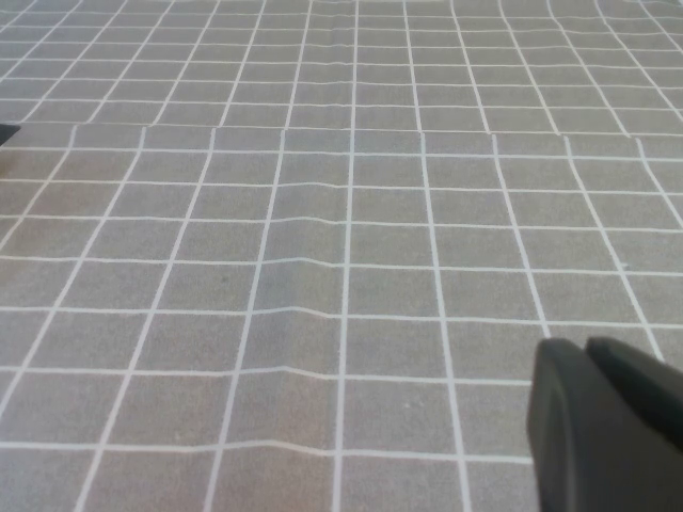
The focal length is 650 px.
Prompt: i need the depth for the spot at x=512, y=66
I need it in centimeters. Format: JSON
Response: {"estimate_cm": 57.9}

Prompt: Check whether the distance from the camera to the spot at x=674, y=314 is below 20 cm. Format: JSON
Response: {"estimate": false}

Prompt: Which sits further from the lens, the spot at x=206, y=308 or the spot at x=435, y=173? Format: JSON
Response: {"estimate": "spot at x=435, y=173"}

